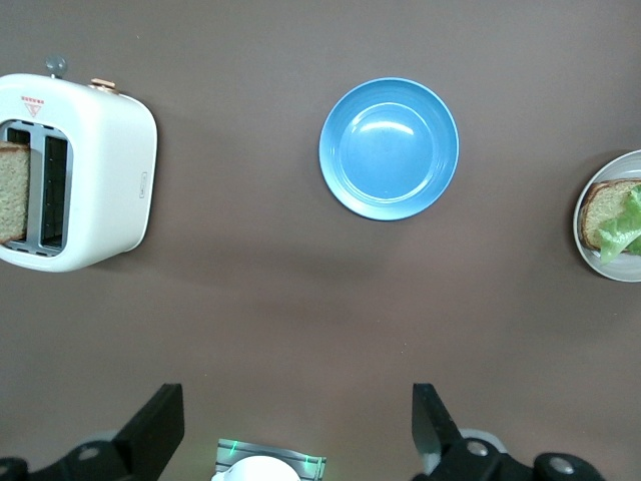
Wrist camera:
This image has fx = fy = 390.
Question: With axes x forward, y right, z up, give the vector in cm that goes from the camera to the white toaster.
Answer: (43.1, -26.1, 12.2)

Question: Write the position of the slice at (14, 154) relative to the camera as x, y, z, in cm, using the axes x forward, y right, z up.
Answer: (42.0, -33.8, 9.8)

